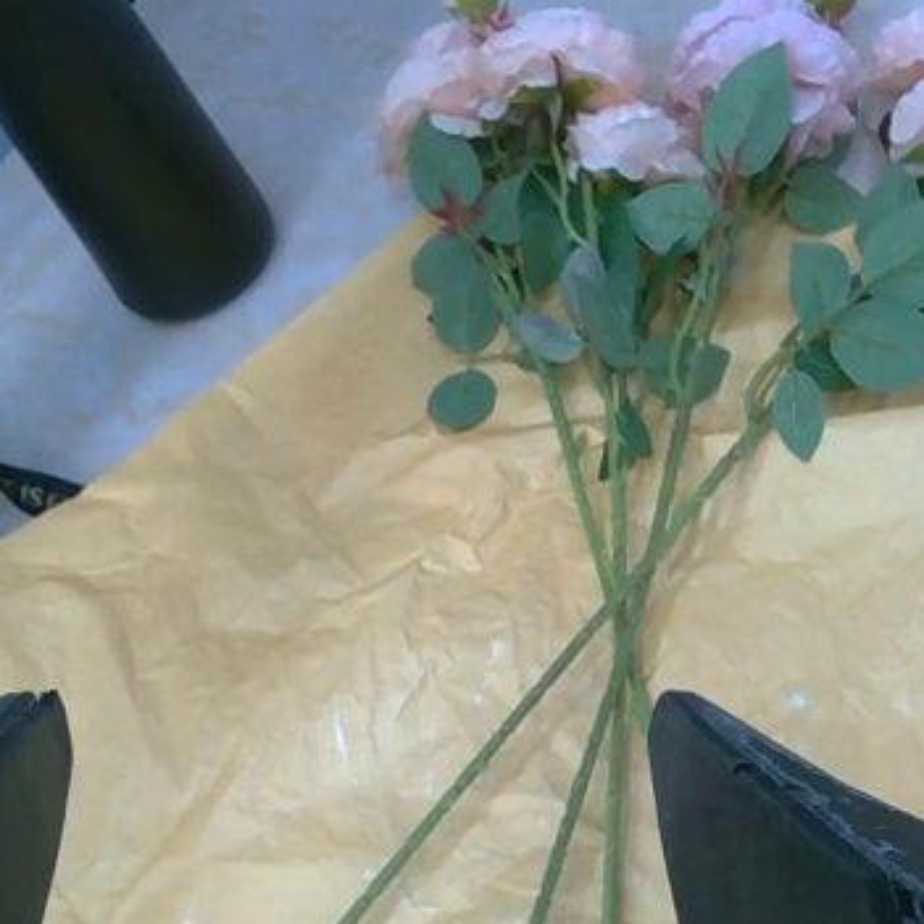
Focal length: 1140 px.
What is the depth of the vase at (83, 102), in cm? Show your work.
True span ≈ 8.3 cm
Endpoints: (16, 149), (162, 49)
Span in pixels = √((162 − 16)² + (149 − 49)²) = 177 px
Depth = focal length × true span / span in pixels = 1140 × 8.3 / 177 = 53.5 cm
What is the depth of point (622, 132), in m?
0.487
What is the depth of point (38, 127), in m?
0.525
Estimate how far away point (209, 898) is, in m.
0.432
